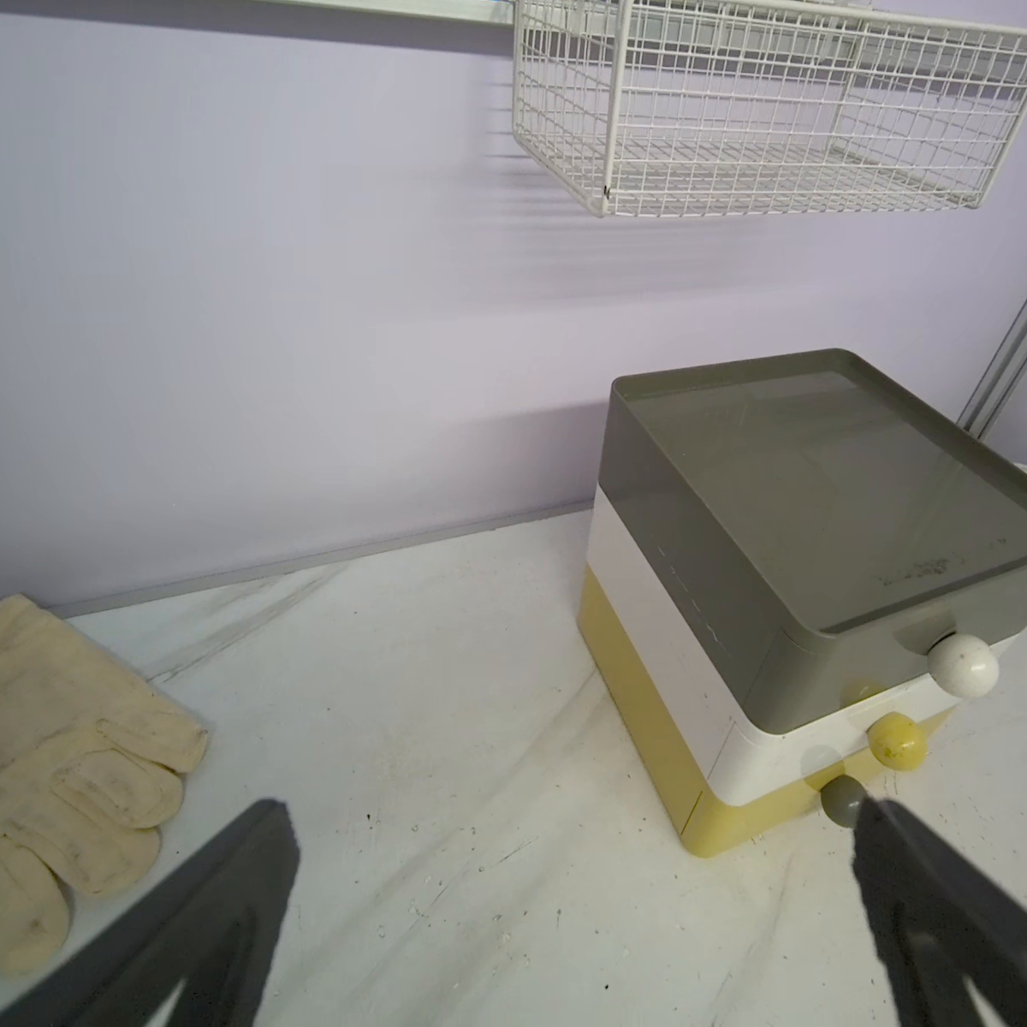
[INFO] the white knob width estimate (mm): 28
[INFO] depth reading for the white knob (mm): 271
